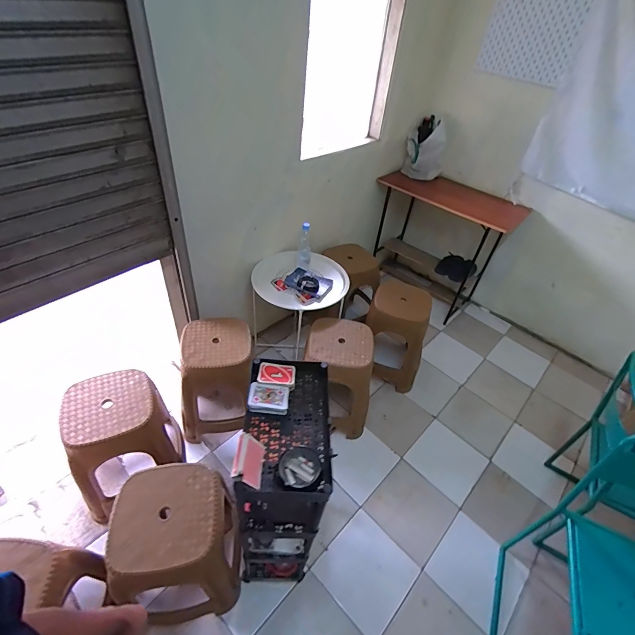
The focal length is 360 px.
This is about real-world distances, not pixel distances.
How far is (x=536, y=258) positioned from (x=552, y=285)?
18.0 cm

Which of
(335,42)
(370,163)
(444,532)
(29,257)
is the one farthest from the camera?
(370,163)

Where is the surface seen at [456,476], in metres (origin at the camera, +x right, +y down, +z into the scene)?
(0.616, 0.702, 1.579)

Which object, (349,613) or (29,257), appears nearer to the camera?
(29,257)

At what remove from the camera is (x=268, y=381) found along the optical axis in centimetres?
86.4

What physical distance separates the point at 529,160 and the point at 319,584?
7.030 ft

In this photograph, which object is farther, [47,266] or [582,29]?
[582,29]

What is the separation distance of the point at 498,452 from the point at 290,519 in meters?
1.212

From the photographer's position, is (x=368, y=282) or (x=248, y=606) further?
(x=368, y=282)

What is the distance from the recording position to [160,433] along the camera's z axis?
1.179 m

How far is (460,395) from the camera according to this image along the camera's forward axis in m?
1.904

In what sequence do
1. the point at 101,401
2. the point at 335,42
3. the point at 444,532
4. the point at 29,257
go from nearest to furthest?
the point at 29,257 → the point at 101,401 → the point at 444,532 → the point at 335,42

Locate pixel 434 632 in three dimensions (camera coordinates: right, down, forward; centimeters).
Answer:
(38.8, 103.9, 117.9)

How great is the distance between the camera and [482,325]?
90.65 inches

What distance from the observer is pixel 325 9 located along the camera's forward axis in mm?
1445

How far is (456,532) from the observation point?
1.409 meters

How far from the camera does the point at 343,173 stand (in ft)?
6.027

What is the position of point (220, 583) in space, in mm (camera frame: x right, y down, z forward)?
(-282, 779, 1044)

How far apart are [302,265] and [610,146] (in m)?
1.482

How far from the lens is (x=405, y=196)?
2.167 metres

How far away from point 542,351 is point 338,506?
160.8 cm

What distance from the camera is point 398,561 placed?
1.308 m

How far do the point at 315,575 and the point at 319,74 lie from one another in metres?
2.028
